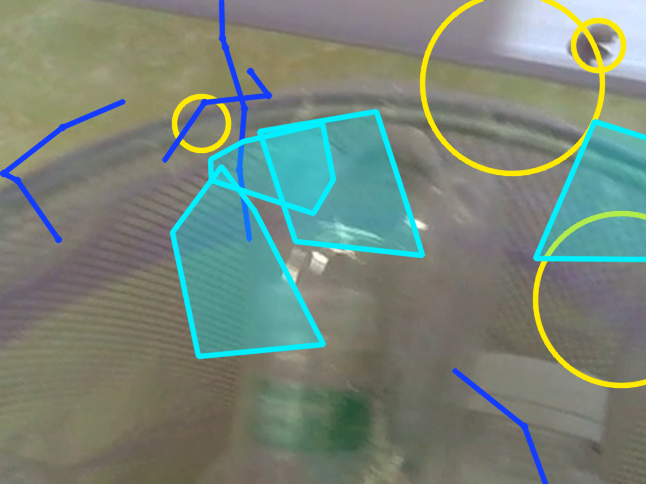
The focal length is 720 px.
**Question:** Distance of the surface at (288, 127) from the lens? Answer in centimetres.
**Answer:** around 18.3 cm

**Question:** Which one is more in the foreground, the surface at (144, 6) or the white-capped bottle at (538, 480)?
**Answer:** the white-capped bottle at (538, 480)

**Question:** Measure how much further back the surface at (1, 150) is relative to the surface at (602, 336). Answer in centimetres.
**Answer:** around 34.4 cm

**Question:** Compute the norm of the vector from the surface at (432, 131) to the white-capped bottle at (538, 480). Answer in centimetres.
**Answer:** around 9.8 cm

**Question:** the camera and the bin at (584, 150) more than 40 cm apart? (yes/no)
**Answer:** no

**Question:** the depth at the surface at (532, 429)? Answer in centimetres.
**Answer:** around 20.1 cm

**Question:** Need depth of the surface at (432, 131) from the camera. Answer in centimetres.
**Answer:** around 18.2 cm

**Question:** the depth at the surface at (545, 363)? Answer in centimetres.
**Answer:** around 20.9 cm

